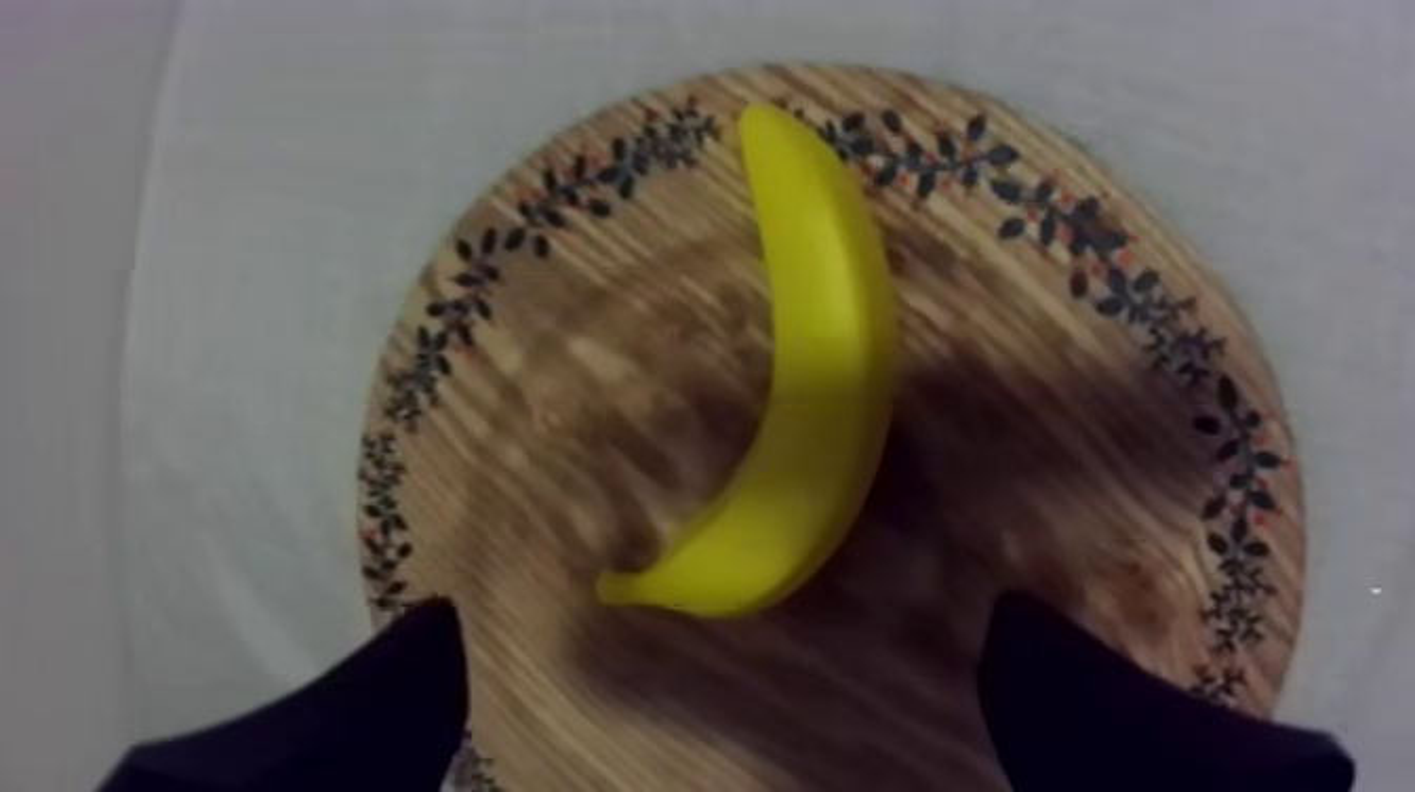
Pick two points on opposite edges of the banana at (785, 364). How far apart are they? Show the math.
Real size ≈ 13.9 cm
Edge pixels: (710, 615), (846, 165)
Size in pixels = sqrt((846 - 710)^2 + (615 - 165)^2) = 470 px
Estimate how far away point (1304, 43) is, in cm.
17.9
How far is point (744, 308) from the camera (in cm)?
25.0
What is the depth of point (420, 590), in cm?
30.4
